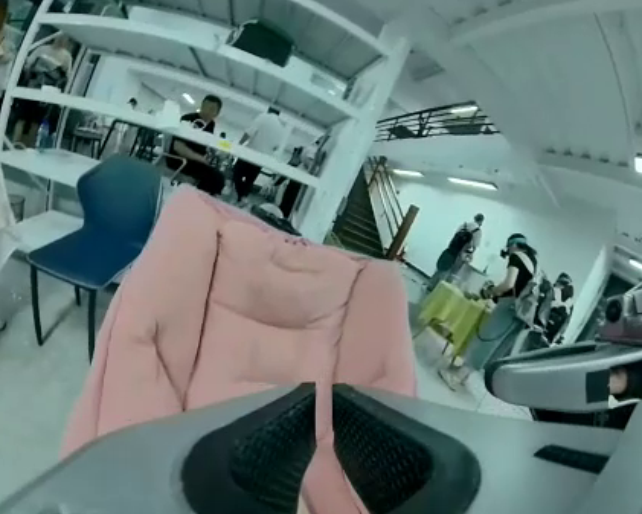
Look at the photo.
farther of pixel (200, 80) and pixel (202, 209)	pixel (200, 80)
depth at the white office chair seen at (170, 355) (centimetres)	Not visible
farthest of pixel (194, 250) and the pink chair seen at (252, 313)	pink chair seen at (252, 313)
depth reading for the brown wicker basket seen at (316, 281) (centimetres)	No brown wicker basket in view
